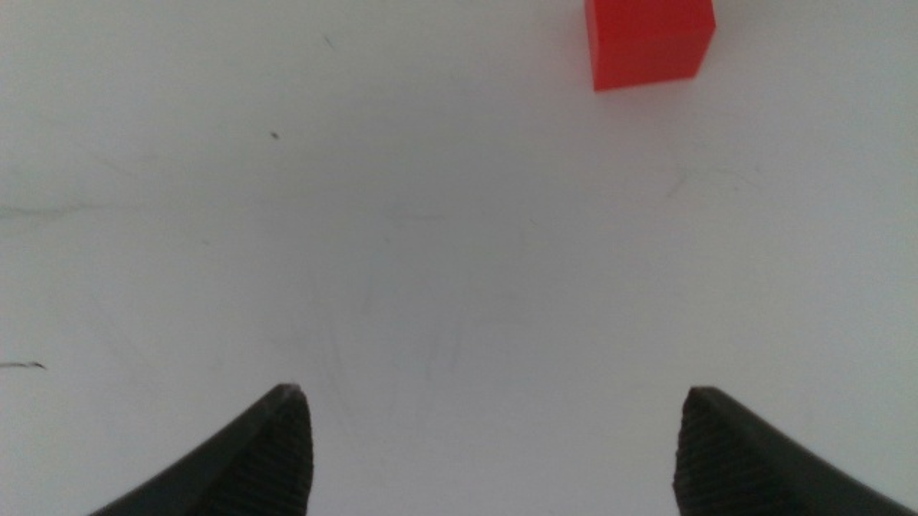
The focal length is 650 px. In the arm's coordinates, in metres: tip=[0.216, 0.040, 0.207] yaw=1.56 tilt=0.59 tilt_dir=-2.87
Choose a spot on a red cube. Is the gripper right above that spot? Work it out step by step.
Red cube: pixel (649, 40)
Going straight down, the gripper lands at: (550, 406)
Offset right in the image ≈ 0.049 m
Offset up in the image ≈ 0.157 m
Image right, in the arm's axes = (cos(yaw), sin(yaw)) = (cos(1.56), sin(1.56)) = (0.011, 1.000)
Image up, in the arm's axes = (-sin(yaw), cos(yaw)) = (-1.000, 0.011)
Move = offset right × image right + offset up × image up = 0.049 × (0.011, 1.000) + 0.157 × (-1.000, 0.011) = (-0.156, 0.051) m
Target = tip + move = (0.216, 0.040) + (-0.156, 0.051) = (0.060, 0.091) m
Length of the move = √((-0.156)² + 0.051²) = 0.164 m
Lined up (within 0.02 m)? 0.164 ≥ 0.02, so no
